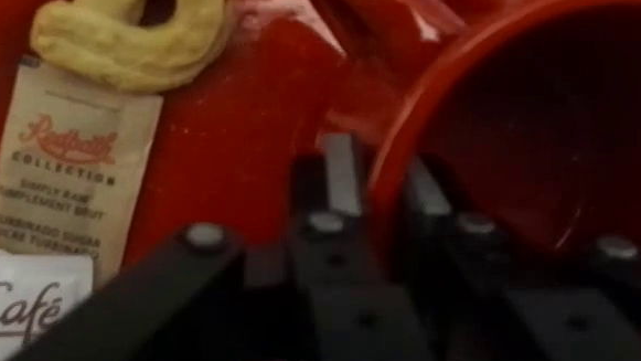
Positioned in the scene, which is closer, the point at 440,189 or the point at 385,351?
the point at 385,351

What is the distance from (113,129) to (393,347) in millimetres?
145

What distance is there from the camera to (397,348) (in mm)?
97

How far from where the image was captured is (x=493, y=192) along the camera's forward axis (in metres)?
0.23

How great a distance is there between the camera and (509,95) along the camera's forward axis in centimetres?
22.3

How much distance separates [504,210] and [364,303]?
0.437ft

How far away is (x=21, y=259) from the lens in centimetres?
21.8

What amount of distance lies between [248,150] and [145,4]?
0.05 m

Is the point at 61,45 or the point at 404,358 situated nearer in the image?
the point at 404,358

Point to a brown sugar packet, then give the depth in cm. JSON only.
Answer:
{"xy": [71, 163], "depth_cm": 22.3}

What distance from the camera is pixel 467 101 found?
22.3 cm

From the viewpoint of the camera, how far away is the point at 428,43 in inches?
6.11

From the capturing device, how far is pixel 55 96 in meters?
0.22

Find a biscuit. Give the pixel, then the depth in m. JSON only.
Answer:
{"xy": [131, 40], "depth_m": 0.211}

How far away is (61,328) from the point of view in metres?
0.10

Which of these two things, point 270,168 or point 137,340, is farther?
point 270,168

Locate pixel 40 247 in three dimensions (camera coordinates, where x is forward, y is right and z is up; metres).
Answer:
(0.224, -0.079, -0.019)

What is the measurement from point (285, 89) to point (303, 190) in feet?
0.29

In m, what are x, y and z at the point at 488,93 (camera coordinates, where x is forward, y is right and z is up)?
(0.223, 0.044, 0.024)
